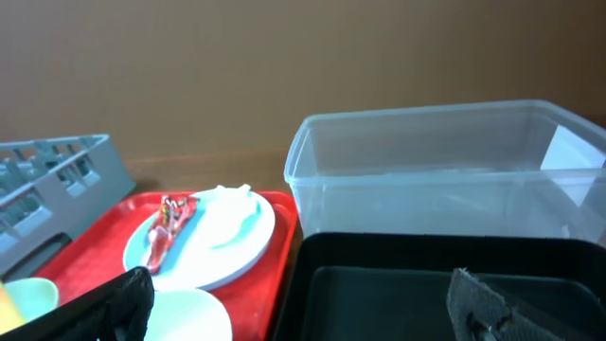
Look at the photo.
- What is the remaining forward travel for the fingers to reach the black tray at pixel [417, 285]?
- 14.9 cm.
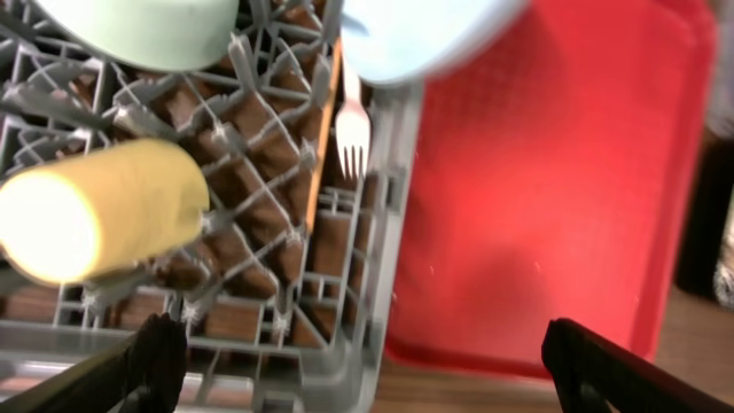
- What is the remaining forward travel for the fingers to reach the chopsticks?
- 21.7 cm.
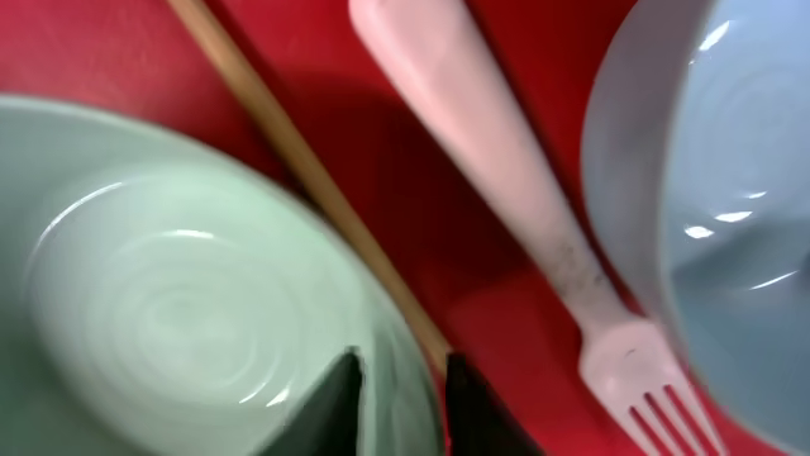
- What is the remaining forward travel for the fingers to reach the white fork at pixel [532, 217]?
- 2.5 cm.
